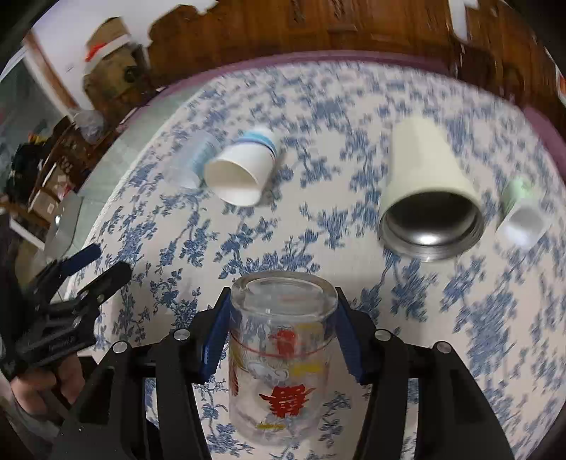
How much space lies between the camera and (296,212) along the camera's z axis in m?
0.23

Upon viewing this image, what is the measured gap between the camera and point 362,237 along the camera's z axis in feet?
0.66

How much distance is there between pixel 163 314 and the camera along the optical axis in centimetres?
21.1

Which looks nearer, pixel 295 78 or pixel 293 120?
pixel 293 120

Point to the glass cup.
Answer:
(283, 354)

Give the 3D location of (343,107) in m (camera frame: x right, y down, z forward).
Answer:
(0.105, -0.225, 0.313)

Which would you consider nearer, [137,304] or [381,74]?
[137,304]

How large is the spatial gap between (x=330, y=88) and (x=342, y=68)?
0.473 feet

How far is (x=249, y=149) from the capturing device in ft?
0.71

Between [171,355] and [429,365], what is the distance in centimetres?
9.2

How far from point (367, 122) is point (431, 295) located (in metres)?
0.26

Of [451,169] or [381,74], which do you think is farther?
[381,74]

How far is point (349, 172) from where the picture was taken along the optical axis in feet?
0.79

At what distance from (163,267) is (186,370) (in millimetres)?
217

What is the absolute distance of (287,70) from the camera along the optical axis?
459 millimetres

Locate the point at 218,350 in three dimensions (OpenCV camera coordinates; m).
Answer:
(-0.026, 0.045, 0.078)

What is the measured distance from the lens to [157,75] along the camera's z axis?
4.009ft

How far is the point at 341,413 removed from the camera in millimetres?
131
